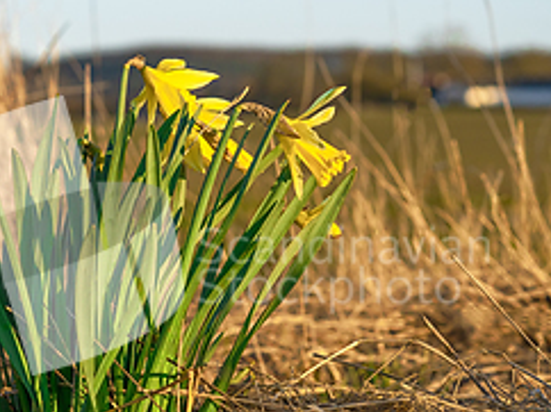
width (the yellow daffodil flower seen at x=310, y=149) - 62 mm
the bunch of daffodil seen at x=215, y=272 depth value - 968 mm
